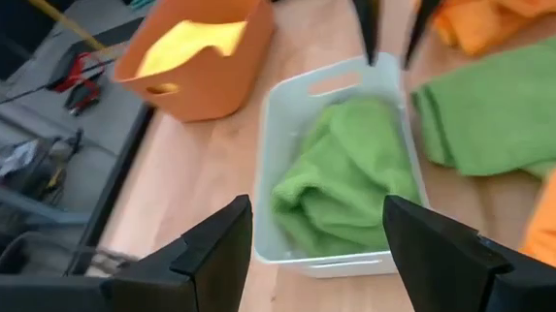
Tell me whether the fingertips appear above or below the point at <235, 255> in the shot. Above
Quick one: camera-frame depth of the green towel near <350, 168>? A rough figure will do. 28cm
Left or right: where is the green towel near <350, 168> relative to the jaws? Right
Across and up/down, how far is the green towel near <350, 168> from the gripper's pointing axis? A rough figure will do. Right: 5cm / down: 5cm
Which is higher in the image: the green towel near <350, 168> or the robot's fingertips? The green towel near <350, 168>
